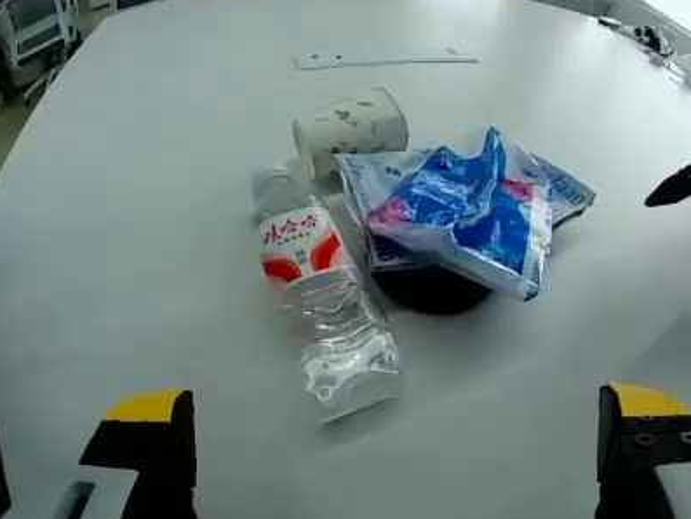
Compute the depth of the surface at (227, 72) in camera coordinates. Measure in cm. Reply in plain English.
Answer: The depth is 43.6 cm.
Compared with the surface at (592, 277), is the surface at (559, 70) closer to the camera?
Answer: No.
How much distance lies between the surface at (547, 481) and the surface at (559, 70), point to point (cm)? Reply in plain English.
Answer: Somewhere around 67.4 cm.
What depth does the camera see the surface at (564, 500) at (cm)? Reply in plain English.
Answer: Around 16.1 cm.
Find which of the surface at (338, 16) and the surface at (630, 225) lies farther from the camera. Reply in plain English.
Answer: The surface at (338, 16).
From this vantage point, how far off is the surface at (547, 481) (cm)? Reply in plain English.
Answer: About 17.1 cm.
